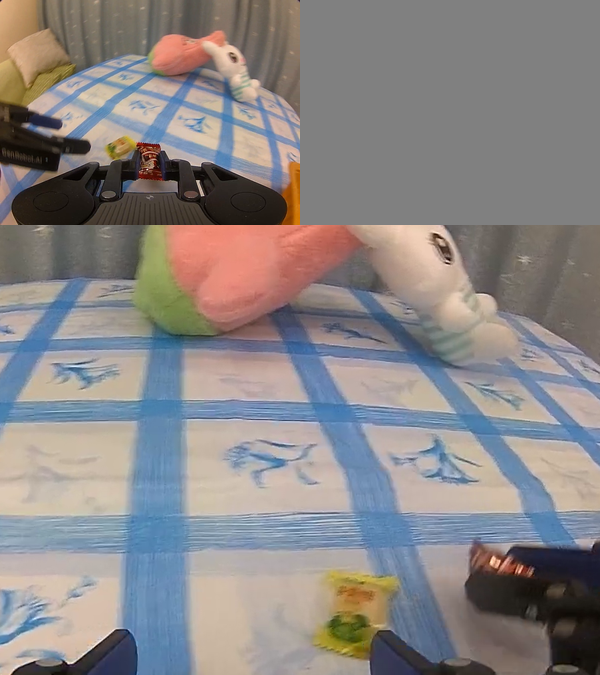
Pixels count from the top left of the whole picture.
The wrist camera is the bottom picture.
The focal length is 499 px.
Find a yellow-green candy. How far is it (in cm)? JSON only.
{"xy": [356, 614], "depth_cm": 19.8}
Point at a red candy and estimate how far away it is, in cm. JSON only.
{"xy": [502, 561], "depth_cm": 18.6}
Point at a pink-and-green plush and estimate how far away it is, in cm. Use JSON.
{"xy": [248, 258], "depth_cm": 32.5}
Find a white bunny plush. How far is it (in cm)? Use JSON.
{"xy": [442, 284], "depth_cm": 34.8}
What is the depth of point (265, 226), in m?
0.339
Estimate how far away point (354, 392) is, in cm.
35.1
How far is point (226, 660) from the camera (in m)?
0.187
